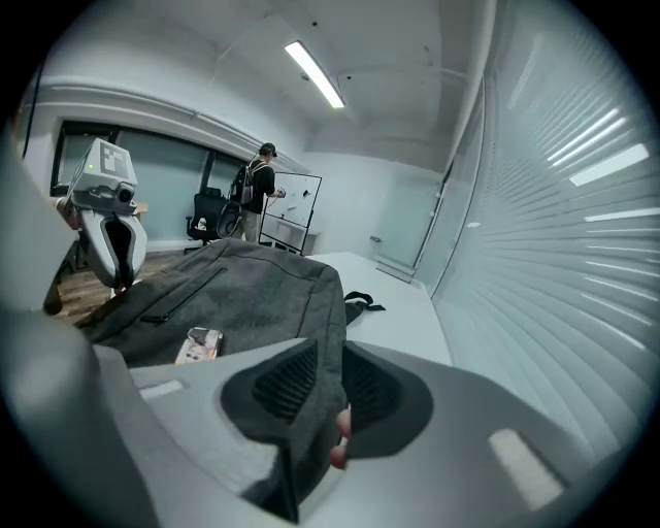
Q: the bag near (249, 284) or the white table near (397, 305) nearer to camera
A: The bag.
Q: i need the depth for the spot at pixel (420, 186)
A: 2.44 metres.
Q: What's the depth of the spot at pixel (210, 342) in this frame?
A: 0.14 metres.
